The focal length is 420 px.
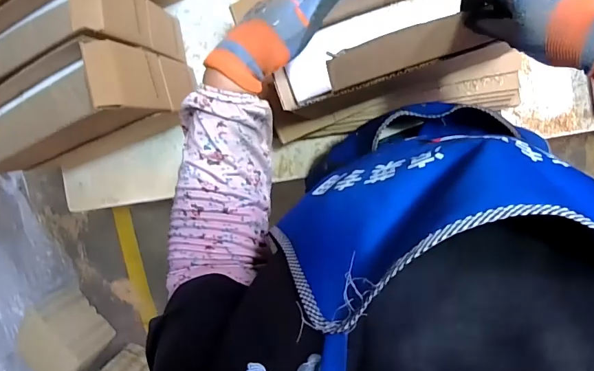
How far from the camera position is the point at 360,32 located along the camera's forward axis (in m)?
0.44

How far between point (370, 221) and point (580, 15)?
0.653 ft

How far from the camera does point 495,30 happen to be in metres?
0.28

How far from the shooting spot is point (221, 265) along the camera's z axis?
36.9 centimetres

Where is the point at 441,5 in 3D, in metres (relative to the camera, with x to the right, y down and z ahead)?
(0.158, -0.202, 0.422)

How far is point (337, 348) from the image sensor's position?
210 millimetres

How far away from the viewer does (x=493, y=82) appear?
0.54 m

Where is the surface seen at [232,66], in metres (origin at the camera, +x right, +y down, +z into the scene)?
(-0.054, -0.095, 0.332)

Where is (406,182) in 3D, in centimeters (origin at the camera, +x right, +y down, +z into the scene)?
(7.2, -0.2, 27.1)

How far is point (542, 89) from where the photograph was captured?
1.995ft

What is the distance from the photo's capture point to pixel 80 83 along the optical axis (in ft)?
1.41

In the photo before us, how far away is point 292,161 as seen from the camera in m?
0.70

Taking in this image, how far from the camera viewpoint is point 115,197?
0.76 m
